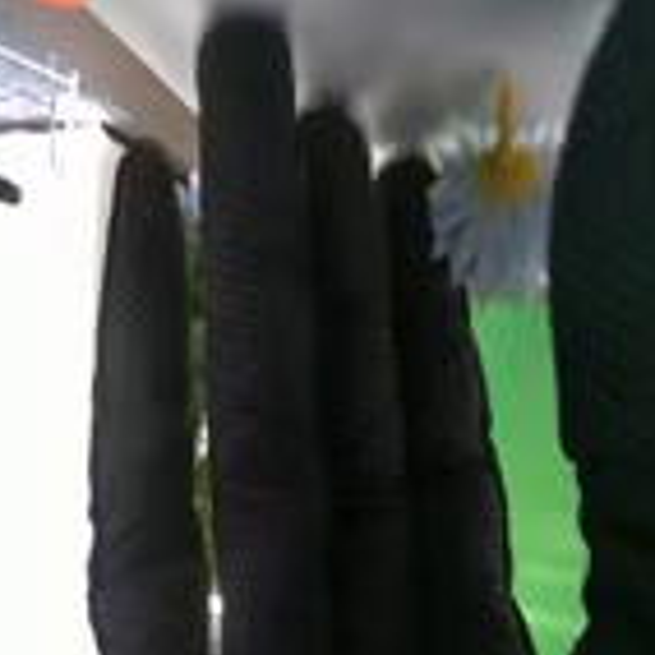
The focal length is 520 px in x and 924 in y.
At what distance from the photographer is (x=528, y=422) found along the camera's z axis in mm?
1085

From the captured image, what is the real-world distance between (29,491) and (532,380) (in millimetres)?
2505

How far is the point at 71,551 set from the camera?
260.0 centimetres

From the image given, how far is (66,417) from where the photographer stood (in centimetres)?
261.0

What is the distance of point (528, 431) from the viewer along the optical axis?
3.558 feet

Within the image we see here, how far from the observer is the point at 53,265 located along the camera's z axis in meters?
2.602

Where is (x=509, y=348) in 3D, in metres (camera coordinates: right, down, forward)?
(0.387, 0.026, 1.102)

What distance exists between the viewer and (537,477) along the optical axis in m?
1.075

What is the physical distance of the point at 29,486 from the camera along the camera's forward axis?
262.2cm

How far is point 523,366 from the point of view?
109.3 centimetres

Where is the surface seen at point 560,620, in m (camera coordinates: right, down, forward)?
(0.485, 0.343, 1.051)

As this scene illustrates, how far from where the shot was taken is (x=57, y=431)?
8.569ft

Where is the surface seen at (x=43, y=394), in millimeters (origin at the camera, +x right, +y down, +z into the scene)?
(-1420, 191, 2616)
